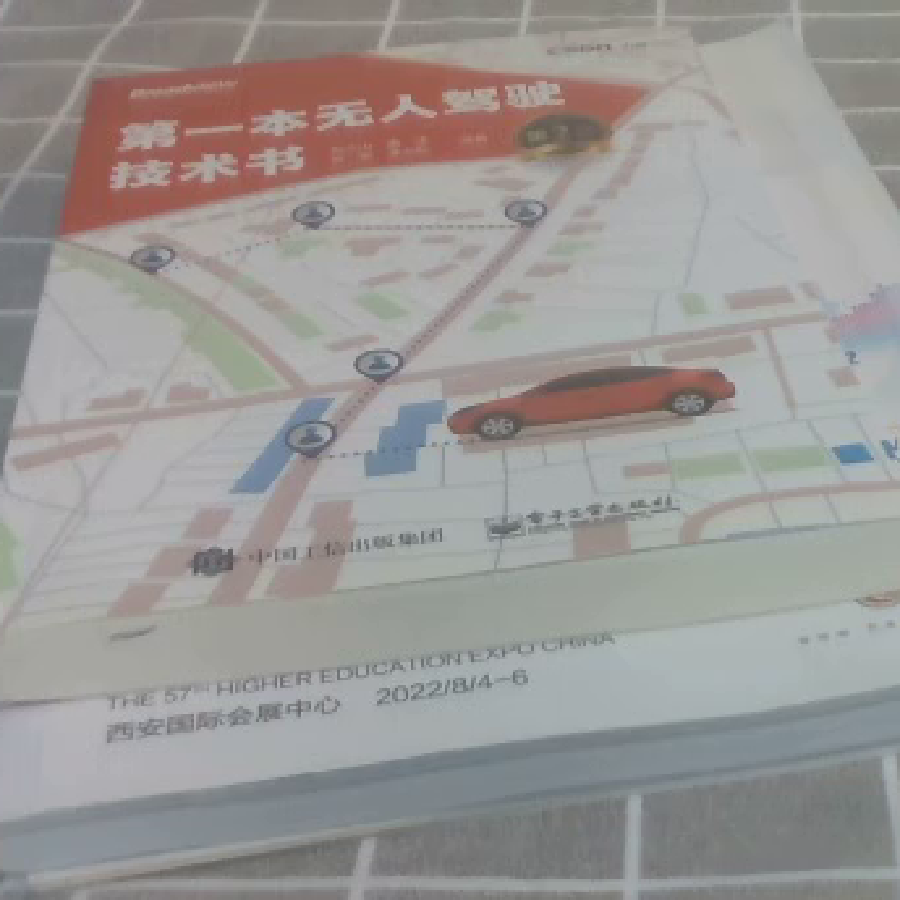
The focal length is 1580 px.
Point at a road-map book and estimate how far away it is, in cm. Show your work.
Position in the image: (467, 393)
Edges: (20, 396), (885, 293)
Size in pixels = sqrt((885 - 20)^2 + (396 - 293)^2) = 871 px
Physical size ≈ 19.8 cm
Depth = focal length * physical size / size in pixels = 1580 * 19.8 / 871 = 35.9 cm
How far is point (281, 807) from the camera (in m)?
0.279
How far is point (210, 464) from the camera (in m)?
0.313
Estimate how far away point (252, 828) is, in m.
0.280
